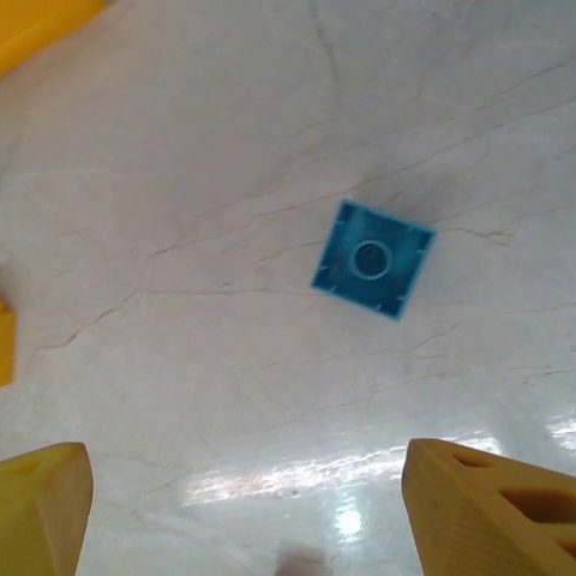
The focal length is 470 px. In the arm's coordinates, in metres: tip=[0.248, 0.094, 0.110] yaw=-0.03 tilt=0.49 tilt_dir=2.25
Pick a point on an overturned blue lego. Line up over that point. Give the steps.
Overturned blue lego: at (373, 258)
Going straight down, the gripper lands at: (328, 356)
Offset right in the picture ≈ 0.019 m
Offset up in the picture ≈ 0.040 m
Picture right, in the arm's axes = (cos(yaw), sin(yaw)) = (cos(-0.03), sin(-0.03)) = (1.000, -0.030)
Picture up, in the arm's axes = (-sin(yaw), cos(yaw)) = (0.030, 1.000)
Move = offset right · picture right + offset up · picture up = 0.019 · (1.000, -0.030) + 0.040 · (0.030, 1.000) = (0.020, 0.039) m
New position = tip + move = (0.248, 0.094) + (0.020, 0.039) = (0.268, 0.133) m
Length of the move = √(0.020² + 0.039²) = 0.044 m
Lined up before the move (within 0.02 m)? 0.044 ≥ 0.02, so no
